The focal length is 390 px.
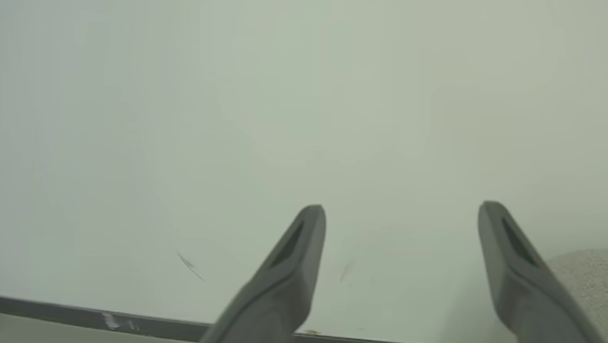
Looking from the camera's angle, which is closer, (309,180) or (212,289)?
(309,180)

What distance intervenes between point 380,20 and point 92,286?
673mm

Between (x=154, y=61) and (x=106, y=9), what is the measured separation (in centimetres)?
7.1

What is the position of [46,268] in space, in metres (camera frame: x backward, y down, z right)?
(-0.761, 0.173, -0.447)

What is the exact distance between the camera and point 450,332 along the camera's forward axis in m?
0.547

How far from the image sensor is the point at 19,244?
2.459ft

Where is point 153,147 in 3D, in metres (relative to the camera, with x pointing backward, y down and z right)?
(-0.557, -0.030, -0.191)

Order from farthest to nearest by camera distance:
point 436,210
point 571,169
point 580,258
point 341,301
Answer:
1. point 341,301
2. point 436,210
3. point 571,169
4. point 580,258

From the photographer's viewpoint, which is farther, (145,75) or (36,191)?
(36,191)

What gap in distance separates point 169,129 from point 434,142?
0.331 meters

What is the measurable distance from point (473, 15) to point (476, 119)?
0.104 meters

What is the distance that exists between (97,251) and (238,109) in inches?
15.28

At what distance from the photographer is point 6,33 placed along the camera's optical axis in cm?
54.5

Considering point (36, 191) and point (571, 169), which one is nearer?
point (571, 169)

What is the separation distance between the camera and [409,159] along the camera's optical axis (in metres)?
0.444

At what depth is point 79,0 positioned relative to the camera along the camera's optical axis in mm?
491

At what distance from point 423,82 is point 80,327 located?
30.76 inches

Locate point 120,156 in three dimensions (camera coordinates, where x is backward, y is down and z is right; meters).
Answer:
(-0.583, -0.019, -0.243)

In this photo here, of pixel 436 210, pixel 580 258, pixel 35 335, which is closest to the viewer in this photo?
pixel 580 258

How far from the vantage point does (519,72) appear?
36.2 cm

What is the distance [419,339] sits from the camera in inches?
22.51

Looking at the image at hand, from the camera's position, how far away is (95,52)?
20.32 inches

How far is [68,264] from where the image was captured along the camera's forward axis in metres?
0.735
